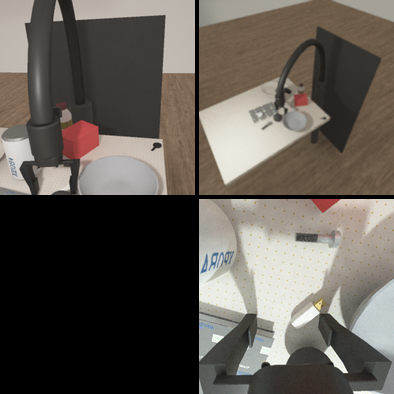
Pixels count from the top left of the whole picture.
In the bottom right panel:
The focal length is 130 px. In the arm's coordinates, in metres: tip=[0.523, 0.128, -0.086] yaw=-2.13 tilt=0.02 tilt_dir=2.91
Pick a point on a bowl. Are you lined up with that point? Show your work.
Bowl: pixel (391, 329)
Going straight down, the gripper lands at: (287, 316)
Offset right in the picture ≈ 0.128 m
Offset up in the picture ≈ -0.016 m
Picture right, in the arm's axes = (cos(yaw), sin(yaw)) = (cos(-2.13), sin(-2.13)) = (-0.531, -0.848)
Picture up, in the arm's axes = (-sin(yaw), cos(yaw)) = (0.848, -0.531)
Move = offset right × picture right + offset up × picture up = 0.128 × (-0.531, -0.848) + (-0.016) × (0.848, -0.531) = (-0.082, -0.100) m
Goal = tip + move = (0.523, 0.128) + (-0.082, -0.100) = (0.441, 0.028) m
Distance to move = √((-0.082)² + (-0.100)²) = 0.129 m
Lined up (within 0.02 m)? 0.129 ≥ 0.02, so no
